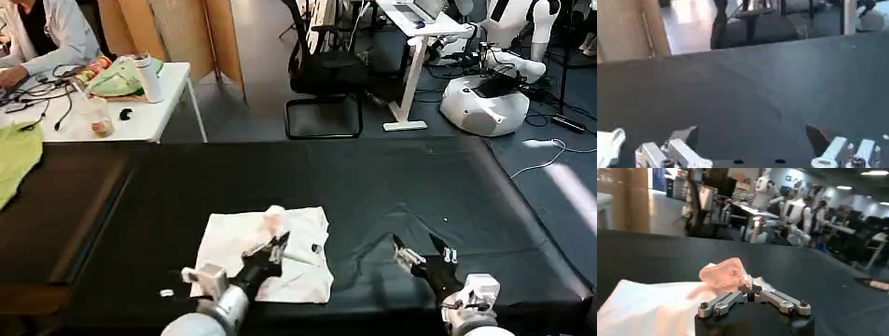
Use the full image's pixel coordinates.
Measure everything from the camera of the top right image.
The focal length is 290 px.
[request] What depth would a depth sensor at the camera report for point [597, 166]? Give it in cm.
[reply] 34.7 cm.
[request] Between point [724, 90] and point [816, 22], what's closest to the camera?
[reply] Point [724, 90].
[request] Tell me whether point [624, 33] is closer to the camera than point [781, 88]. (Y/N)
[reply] N.
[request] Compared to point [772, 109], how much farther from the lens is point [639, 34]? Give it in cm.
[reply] 212.4 cm.
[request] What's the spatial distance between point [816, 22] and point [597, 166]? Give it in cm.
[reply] 319.9 cm.
